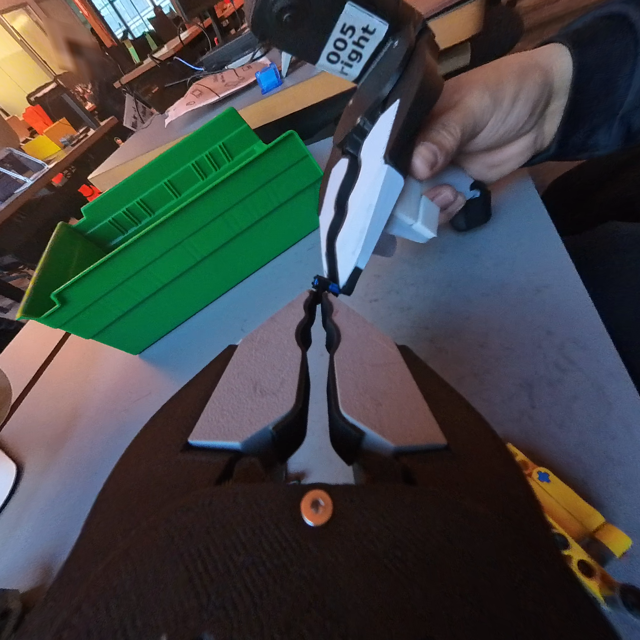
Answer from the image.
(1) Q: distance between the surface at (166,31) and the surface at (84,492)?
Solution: Around 5.386 m
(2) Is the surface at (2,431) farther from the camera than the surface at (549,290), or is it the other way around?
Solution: The surface at (2,431)
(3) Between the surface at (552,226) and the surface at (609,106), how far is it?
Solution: Around 0.071 m
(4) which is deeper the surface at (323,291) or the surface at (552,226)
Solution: The surface at (552,226)
